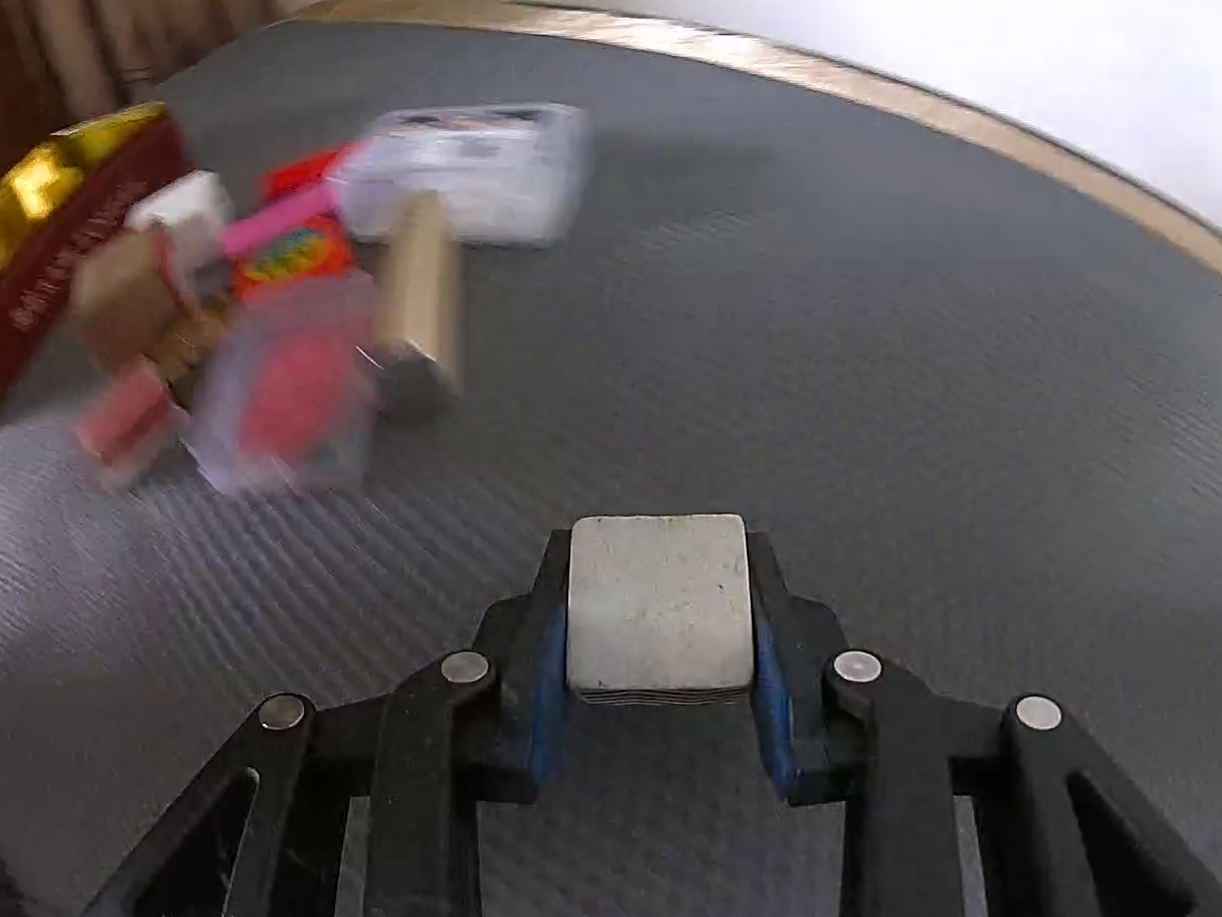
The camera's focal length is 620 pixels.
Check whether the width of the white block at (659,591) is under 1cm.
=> No.
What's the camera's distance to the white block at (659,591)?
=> 9.7cm.
